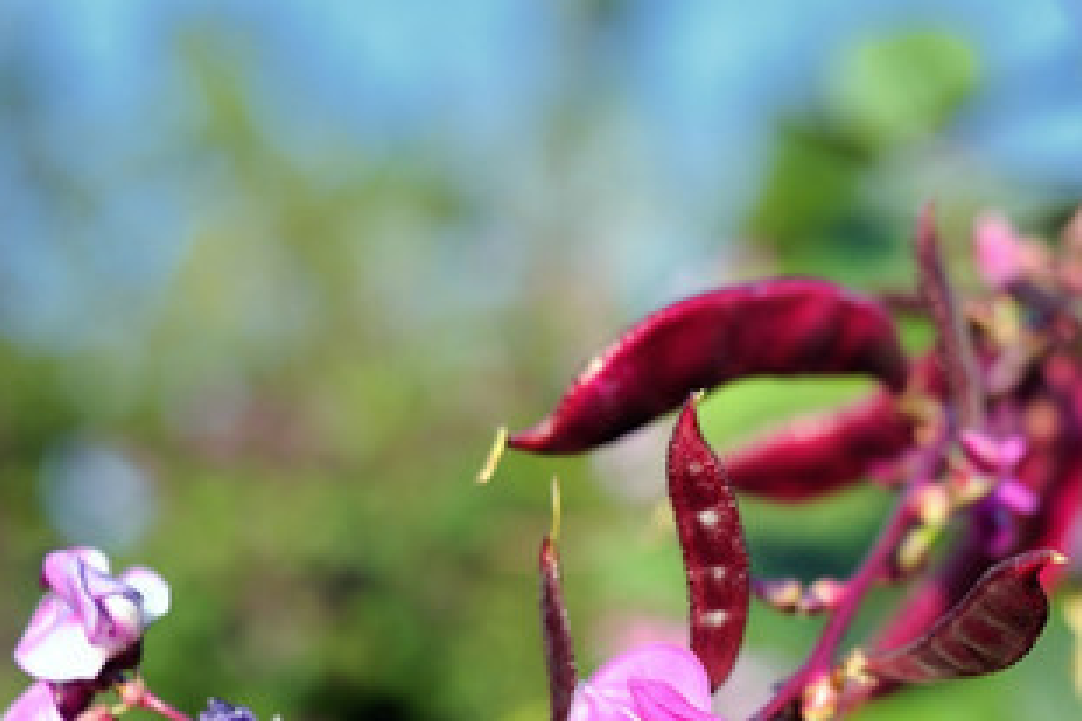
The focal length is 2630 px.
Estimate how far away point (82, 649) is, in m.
0.381
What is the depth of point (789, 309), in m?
0.457
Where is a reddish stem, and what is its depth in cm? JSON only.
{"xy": [835, 621], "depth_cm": 42.0}
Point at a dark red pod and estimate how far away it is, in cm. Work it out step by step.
Position in the image: (719, 355)
Edge pixels: (512, 435), (884, 309)
Size in the image = sqrt((884 - 512)**2 + (435 - 309)**2) = 393 px
Physical size ~ 6.7 cm
Depth = focal length * physical size / size in the image = 2630 * 6.7 / 393 = 44.8 cm
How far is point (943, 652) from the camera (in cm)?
38.1
